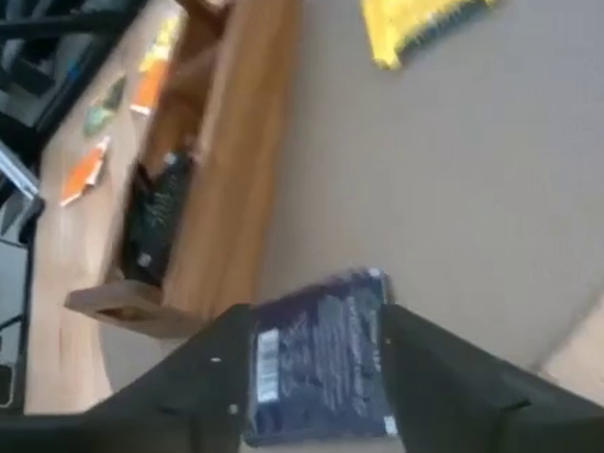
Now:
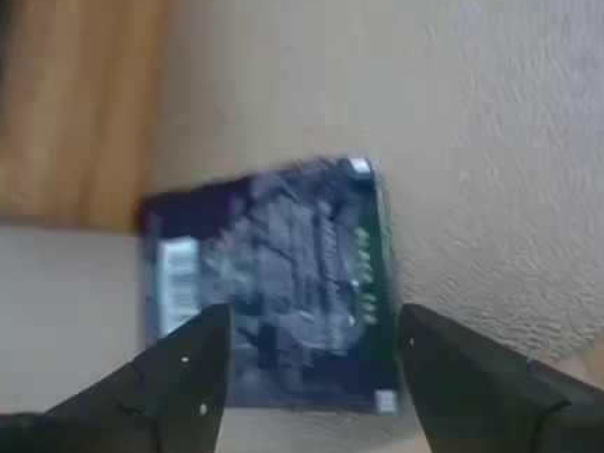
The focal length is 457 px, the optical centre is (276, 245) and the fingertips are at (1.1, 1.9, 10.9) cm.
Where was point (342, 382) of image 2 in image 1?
[362, 415]
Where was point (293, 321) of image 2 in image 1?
[332, 377]
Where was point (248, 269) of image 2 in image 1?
[307, 345]
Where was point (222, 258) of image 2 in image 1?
[292, 339]
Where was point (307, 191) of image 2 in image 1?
[343, 292]
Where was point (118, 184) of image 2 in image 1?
[236, 298]
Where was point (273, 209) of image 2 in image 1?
[323, 305]
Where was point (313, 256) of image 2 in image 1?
[345, 333]
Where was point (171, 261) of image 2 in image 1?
[264, 344]
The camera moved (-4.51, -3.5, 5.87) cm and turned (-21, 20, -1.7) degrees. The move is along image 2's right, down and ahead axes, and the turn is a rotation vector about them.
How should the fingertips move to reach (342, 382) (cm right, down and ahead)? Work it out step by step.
Match in image 1: (362, 415)
Lens distortion: small
Without the rotation = (362, 415) rotated by (21, -20, 1.7) degrees = (196, 239)
Disparity in x = 196 - 342 = -146 px
Pixels from centre = 196 - 276 = -80 px
Depth = (focal length * move right - pixels from centre * move ahead) / disparity = (457 * (-4.51) - (-80) * 5.87) / (-146) = (-2061.07 - (-469.6)) / (-146) = -1591.47 / (-146) = 10.9 cm
Right of the camera = (x - centre x) * depth / focal length = (342 - 276) * 10.9 / 457 = 1.6 cm
Down from the camera = (y - centre y) * depth / focal length = (382 - 245) * 10.9 / 457 = 3.3 cm
From the fingertips = (right, down, depth) - fingertips = (1.6, 3.3, 10.9) - (1.1, 1.9, 10.9) = (0.5, 1.4, 0.0) cm
Between the fingers? maybe
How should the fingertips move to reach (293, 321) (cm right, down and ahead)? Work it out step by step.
Match in image 1: (332, 377)
Lens distortion: small
Without the rotation = (332, 377) rotated by (21, -20, 1.7) degrees = (168, 204)
Disparity in x = 168 - 293 = -125 px
Pixels from centre = 168 - 276 = -108 px
Depth = (focal length * move right - pixels from centre * move ahead) / disparity = (457 * (-4.51) - (-108) * 5.87) / (-125) = (-2061.07 - (-633.96)) / (-125) = -1427.11 / (-125) = 11.4 cm
Right of the camera = (x - centre x) * depth / focal length = (293 - 276) * 11.4 / 457 = 0.4 cm
Down from the camera = (y - centre y) * depth / focal length = (321 - 245) * 11.4 / 457 = 1.9 cm
From the fingertips = (right, down, depth) - fingertips = (0.4, 1.9, 11.4) - (1.1, 1.9, 10.9) = (-0.7, 0.0, 0.5) cm
Between the fingers? yes
